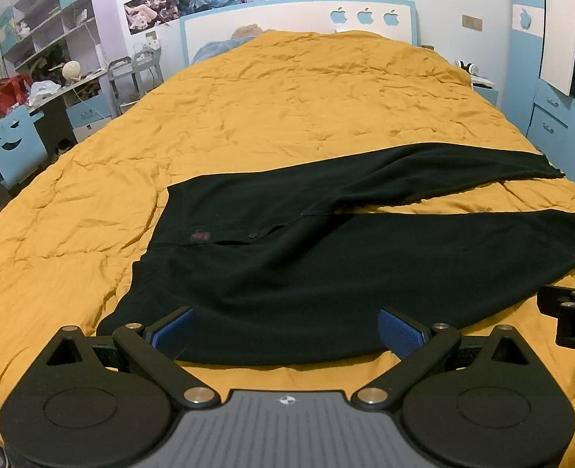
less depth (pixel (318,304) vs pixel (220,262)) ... Pixel (318,304).
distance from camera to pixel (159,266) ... 389mm.
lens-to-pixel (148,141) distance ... 750mm.
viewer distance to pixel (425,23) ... 1531mm.
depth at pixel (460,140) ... 628mm.
